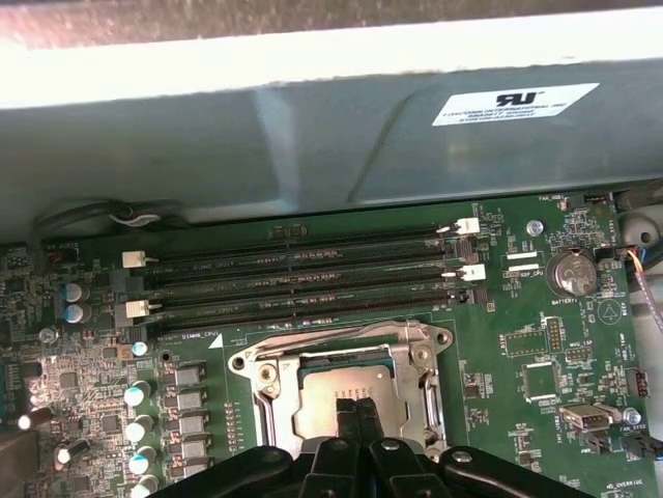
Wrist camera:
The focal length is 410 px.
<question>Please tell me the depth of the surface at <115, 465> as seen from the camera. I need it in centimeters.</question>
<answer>Maybe 17.7 centimeters.</answer>
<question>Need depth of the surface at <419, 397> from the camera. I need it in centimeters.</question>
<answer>Depth: 18.0 centimeters.</answer>
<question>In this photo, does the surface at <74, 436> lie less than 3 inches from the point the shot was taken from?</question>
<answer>Nope</answer>
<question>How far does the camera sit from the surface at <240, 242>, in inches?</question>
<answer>7.4 inches.</answer>
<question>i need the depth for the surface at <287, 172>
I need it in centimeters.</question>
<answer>I'd say 12.6 centimeters.</answer>
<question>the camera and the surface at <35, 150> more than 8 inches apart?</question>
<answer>Nope</answer>
